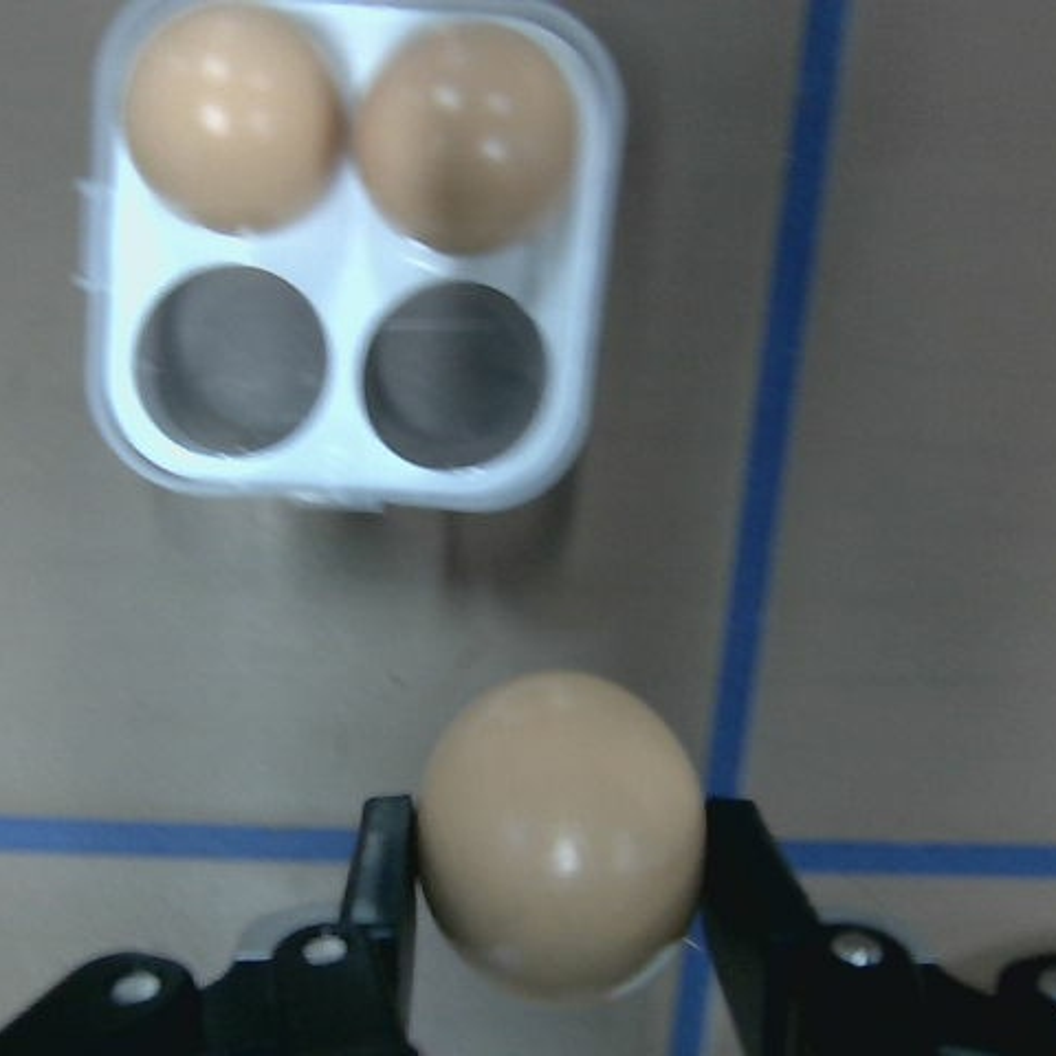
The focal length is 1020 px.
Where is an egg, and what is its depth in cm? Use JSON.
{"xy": [564, 823], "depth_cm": 13.3}
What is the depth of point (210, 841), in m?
0.258
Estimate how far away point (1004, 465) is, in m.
0.245
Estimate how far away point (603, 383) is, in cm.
24.2
